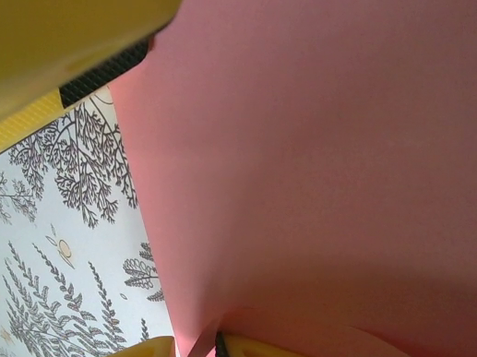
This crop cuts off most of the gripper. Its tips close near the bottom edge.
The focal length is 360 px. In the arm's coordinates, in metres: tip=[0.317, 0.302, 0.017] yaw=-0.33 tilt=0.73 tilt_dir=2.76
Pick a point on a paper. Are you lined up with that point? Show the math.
Paper: pixel (311, 177)
Where the gripper would land, going straight down: (204, 345)
Gap right in the image ~ 0.023 m
Gap up in the image ~ 0.050 m
Image right, in the arm's axes = (cos(yaw), sin(yaw)) = (cos(-0.33), sin(-0.33)) = (0.946, -0.324)
Image up, in the arm's axes = (-sin(yaw), cos(yaw)) = (0.324, 0.946)
Move = gap right * image right + gap up * image up = 0.023 * (0.946, -0.324) + 0.050 * (0.324, 0.946) = (0.038, 0.040) m
Target = tip + move = (0.317, 0.302) + (0.038, 0.040) = (0.355, 0.342) m
Distance to move = sqrt(0.038**2 + 0.040**2) = 0.055 m
Lined up (within 0.02 m)? 0.055 >= 0.02, so no
